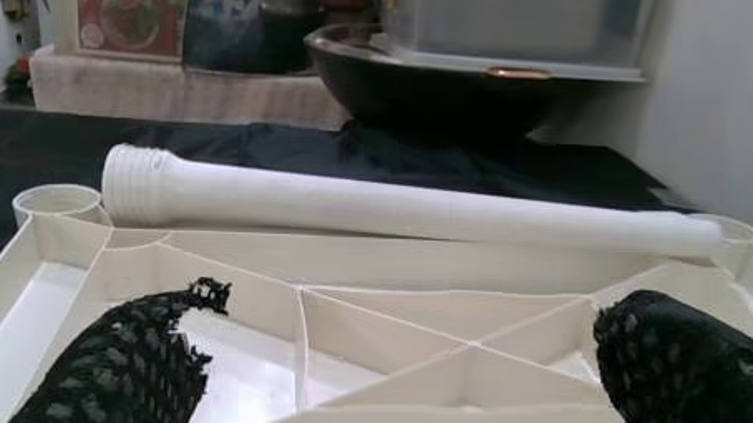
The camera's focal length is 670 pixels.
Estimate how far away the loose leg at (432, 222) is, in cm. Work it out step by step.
Real size ≈ 41.3 cm
Edge pixels: (102, 183), (719, 256)
Size in the image = √((719 − 102)² + (256 − 183)²) = 621 px
Depth = focal length × real size / size in the image = 670 × 41.3 / 621 = 44.6 cm
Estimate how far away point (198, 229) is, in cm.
43.2
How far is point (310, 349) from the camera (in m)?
0.352
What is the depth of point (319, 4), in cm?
111.0
